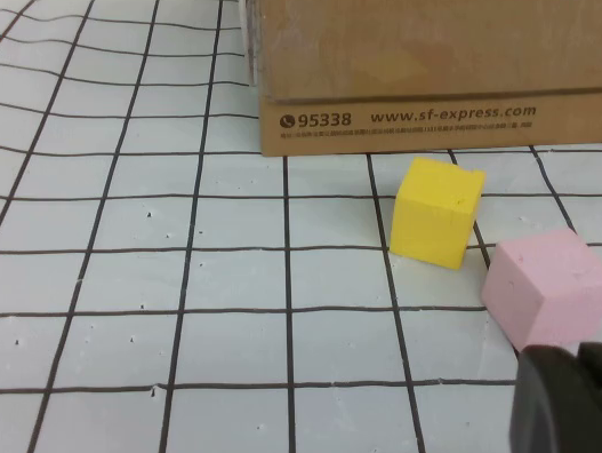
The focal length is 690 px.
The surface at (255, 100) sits 45.2 centimeters from the camera.
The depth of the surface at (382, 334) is 30.7 centimeters.
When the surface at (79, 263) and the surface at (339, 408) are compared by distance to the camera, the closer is the surface at (339, 408).
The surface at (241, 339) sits 30.4 centimeters from the camera.
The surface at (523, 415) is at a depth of 10.8 centimeters.
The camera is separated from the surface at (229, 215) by 36.6 centimeters.
